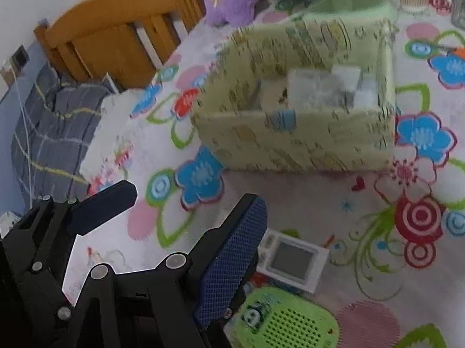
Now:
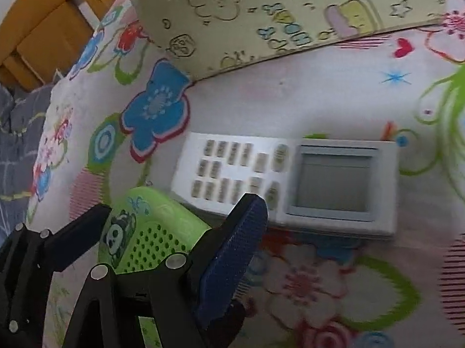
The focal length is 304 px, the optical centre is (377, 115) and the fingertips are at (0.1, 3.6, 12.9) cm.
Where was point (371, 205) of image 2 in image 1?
[306, 277]
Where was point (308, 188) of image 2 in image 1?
[279, 260]
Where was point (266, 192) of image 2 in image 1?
[259, 255]
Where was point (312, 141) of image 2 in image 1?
[287, 237]
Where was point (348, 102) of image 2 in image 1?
[314, 214]
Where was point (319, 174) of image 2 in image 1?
[286, 254]
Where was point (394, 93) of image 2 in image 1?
[342, 216]
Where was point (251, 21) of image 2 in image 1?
[266, 154]
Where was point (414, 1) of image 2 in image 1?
[367, 160]
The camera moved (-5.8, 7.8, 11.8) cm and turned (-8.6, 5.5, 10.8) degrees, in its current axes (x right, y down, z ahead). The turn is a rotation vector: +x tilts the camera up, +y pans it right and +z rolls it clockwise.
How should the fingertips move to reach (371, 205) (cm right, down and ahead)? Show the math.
Match in image 1: (306, 277)
Lens distortion: too large to triangulate
Estimated depth ≈ 12.8 cm
Right of the camera = (x - centre x) · depth / focal length = (371 - 377) · 12.8 / 304 = -0.3 cm
Down from the camera = (y - centre y) · depth / focal length = (205 - 115) · 12.8 / 304 = 3.8 cm
From the fingertips = (right, down, depth) - fingertips = (-0.3, 3.8, 12.8) - (0.1, 3.6, 12.9) = (-0.4, 0.2, -0.1) cm
Between the fingers? yes
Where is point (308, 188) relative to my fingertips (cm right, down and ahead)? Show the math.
Match in image 1: (279, 260)
Lens distortion: too large to triangulate
Estimated depth ≈ 13.4 cm
Right of the camera ≈ -3.2 cm
Down from the camera ≈ 3.4 cm
From the fingertips = (right, down, depth) - fingertips = (-3.2, 3.4, 13.4) - (0.1, 3.6, 12.9) = (-3.3, -0.2, 0.5) cm
Between the fingers? maybe
